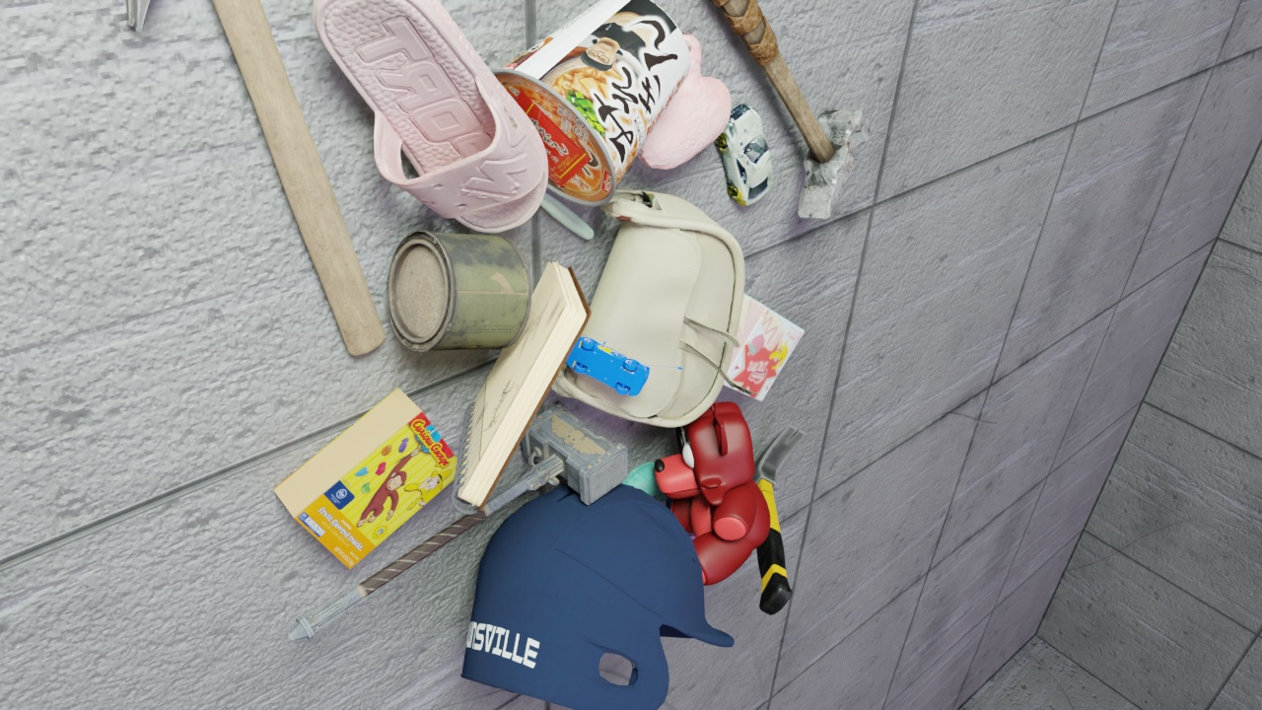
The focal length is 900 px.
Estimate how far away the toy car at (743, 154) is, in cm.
88.4
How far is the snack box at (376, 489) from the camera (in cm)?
75.5
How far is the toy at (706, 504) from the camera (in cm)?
98.7
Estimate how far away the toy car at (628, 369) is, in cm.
81.3
